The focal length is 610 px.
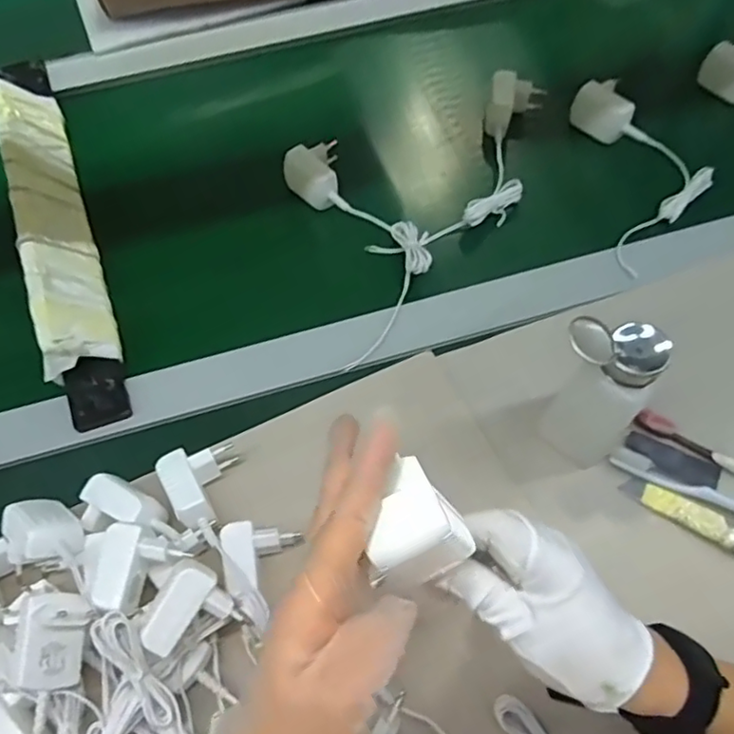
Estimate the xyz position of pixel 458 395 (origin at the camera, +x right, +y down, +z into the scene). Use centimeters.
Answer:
(7.6, 2.7, 52.1)

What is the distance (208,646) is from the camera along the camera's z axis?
403 millimetres

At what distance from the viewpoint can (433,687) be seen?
42.4cm

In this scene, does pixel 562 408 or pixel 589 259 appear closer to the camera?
pixel 562 408

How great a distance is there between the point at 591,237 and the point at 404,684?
0.45 m

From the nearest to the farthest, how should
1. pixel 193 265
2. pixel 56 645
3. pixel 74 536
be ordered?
1. pixel 56 645
2. pixel 74 536
3. pixel 193 265

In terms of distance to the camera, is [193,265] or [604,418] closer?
[604,418]

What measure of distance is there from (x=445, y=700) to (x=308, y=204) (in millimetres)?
485

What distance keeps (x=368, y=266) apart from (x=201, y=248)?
18.2 cm

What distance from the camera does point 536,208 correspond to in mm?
648

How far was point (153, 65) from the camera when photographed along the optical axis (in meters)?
0.75

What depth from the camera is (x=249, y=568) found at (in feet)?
1.37

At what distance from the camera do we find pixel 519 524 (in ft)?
1.01

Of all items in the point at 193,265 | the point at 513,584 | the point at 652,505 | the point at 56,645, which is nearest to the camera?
the point at 513,584

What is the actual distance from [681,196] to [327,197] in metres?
0.35

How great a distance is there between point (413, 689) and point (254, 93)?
672mm

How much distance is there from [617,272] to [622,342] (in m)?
0.23

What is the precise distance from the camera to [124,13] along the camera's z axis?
77.9 cm

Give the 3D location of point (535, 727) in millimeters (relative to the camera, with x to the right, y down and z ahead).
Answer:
(113, 244, 393)

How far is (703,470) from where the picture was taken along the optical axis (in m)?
0.50

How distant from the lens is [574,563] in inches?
12.01

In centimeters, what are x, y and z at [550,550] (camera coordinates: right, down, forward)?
(9.2, 9.4, 30.4)

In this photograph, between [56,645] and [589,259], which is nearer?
[56,645]
